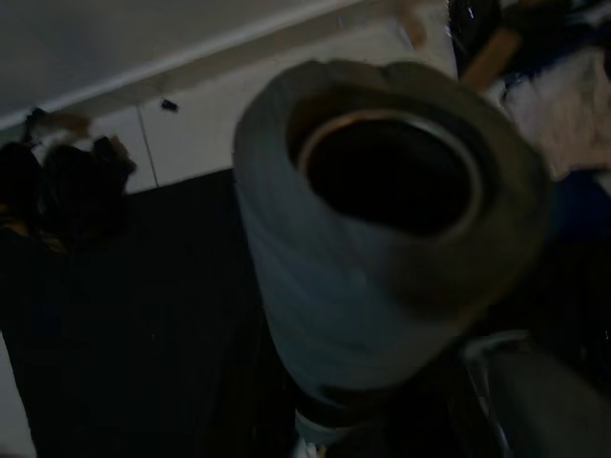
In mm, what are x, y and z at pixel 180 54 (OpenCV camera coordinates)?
(-207, -280, 625)

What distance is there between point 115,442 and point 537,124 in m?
1.001

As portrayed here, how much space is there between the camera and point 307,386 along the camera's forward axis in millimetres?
64

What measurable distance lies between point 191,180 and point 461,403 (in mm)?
751

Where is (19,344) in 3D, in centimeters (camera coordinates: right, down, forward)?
(-65.5, 26.5, 87.3)

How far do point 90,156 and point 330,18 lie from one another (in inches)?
20.08

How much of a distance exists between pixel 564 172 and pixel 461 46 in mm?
261

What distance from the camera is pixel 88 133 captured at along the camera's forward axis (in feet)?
2.592

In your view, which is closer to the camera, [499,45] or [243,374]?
[243,374]

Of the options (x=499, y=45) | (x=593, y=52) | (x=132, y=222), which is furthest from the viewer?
(x=132, y=222)

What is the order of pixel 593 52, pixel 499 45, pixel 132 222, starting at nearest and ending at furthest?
1. pixel 593 52
2. pixel 499 45
3. pixel 132 222

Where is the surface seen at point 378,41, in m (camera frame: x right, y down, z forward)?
(0.120, -0.322, 0.667)

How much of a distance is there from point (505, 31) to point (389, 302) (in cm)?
73.1

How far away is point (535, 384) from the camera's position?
280 mm

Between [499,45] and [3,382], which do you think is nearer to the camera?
[499,45]

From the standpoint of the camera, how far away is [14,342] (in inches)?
34.44

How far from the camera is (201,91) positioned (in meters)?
0.736

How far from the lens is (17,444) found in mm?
889

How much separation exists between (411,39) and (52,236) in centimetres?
74.7

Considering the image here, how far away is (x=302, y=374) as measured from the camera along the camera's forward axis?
6.2 cm

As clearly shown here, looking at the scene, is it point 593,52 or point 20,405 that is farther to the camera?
point 20,405

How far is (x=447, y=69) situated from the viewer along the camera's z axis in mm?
658

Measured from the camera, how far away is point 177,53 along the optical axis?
62.2 centimetres
